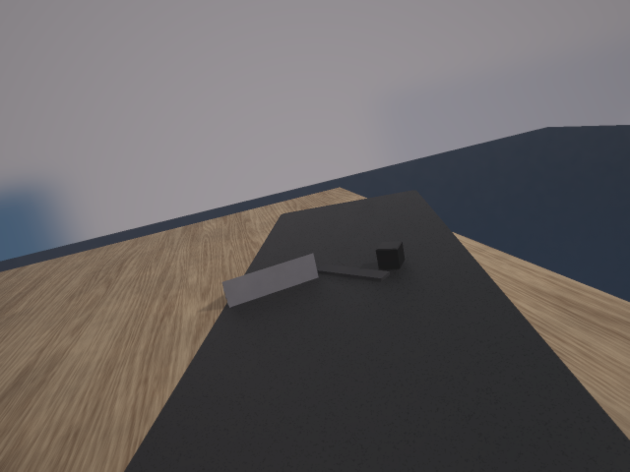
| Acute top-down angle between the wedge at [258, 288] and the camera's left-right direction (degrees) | 20 |
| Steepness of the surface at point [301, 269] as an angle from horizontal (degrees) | 90 |
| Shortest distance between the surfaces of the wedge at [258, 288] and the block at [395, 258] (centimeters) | 6.8 |
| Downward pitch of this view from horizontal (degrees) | 17 |
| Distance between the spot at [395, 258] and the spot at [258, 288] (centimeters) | 15.0 |
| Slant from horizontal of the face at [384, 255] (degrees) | 89 |
